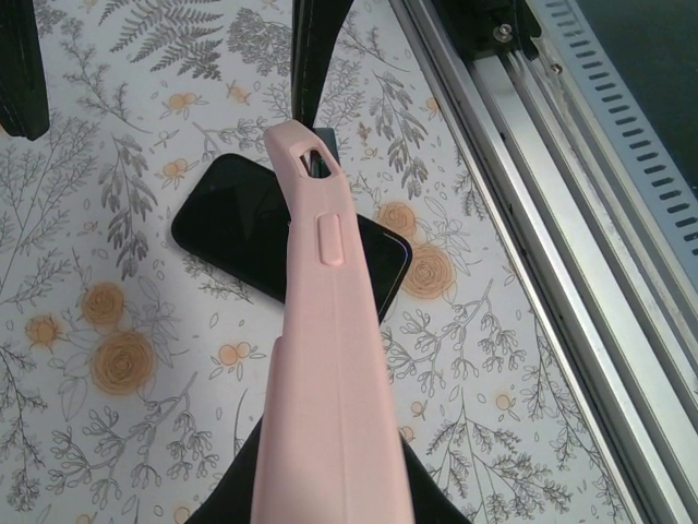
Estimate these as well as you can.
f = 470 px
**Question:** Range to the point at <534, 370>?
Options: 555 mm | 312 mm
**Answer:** 312 mm

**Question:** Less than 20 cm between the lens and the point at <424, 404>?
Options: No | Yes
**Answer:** No

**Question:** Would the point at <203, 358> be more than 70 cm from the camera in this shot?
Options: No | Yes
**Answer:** No

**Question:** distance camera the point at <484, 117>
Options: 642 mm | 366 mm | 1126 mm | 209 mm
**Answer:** 366 mm

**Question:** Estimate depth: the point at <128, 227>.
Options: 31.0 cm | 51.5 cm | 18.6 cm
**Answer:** 31.0 cm

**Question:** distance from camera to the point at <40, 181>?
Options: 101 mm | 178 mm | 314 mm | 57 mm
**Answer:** 314 mm

